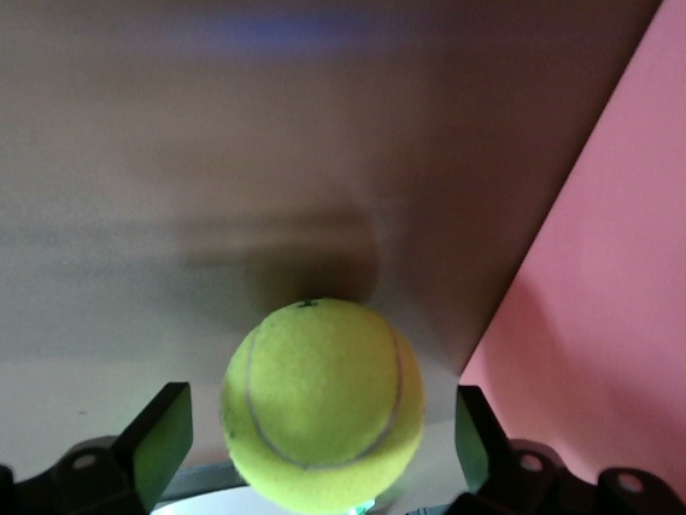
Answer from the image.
Distance from the claw tips to the yellow-green tennis ball is estimated at 1.8 inches.
